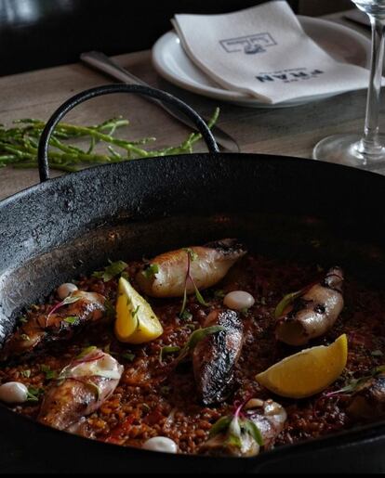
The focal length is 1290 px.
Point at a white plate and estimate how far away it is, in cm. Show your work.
Location: (206, 86)
Edges: (160, 73), (368, 47)
Size in pixels = √((368 − 160)² + (73 − 47)²) = 210 px
True size ≈ 18.6 cm
Depth = focal length × true size / size in pixels = 1290 × 18.6 / 210 = 114.3 cm
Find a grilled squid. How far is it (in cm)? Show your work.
Location: (190, 268)
Edges: (140, 286), (245, 250)
Size in pixels = √((245 − 140)² + (286 − 250)²) = 111 px
True size ≈ 6.7 cm
Depth = focal length × true size / size in pixels = 1290 × 6.7 / 111 = 77.9 cm
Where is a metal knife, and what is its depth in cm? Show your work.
Location: (132, 79)
Edges: (82, 53), (238, 151)
Size in pixels = √((238 − 82)² + (151 − 53)²) = 184 px
True size ≈ 16.4 cm
Depth = focal length × true size / size in pixels = 1290 × 16.4 / 184 = 115.0 cm
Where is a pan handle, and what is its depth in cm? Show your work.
Location: (108, 92)
Edges: (45, 127), (190, 107)
Size in pixels = √((190 − 45)² + (127 − 107)²) = 146 px
True size ≈ 9.1 cm
Depth = focal length × true size / size in pixels = 1290 × 9.1 / 146 = 80.4 cm
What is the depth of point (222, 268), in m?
0.790
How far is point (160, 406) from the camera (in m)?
0.699
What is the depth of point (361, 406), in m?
0.682
